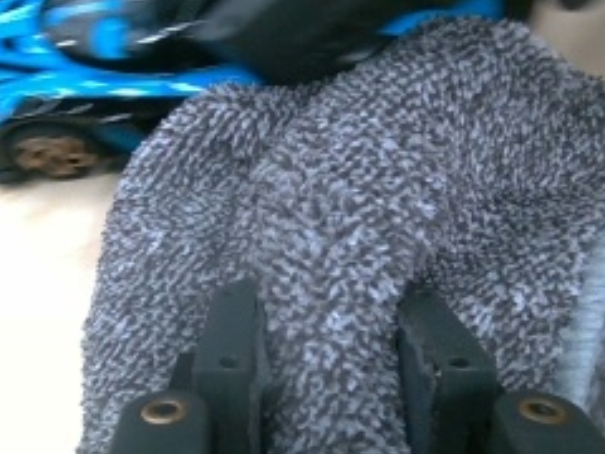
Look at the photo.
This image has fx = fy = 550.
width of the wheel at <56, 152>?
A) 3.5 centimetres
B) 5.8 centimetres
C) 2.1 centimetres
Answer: C
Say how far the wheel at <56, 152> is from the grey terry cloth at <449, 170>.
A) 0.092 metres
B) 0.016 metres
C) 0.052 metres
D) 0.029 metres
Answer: A
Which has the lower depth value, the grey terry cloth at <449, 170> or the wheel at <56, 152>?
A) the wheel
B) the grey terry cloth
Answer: B
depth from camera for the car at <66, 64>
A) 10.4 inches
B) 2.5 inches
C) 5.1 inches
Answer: C
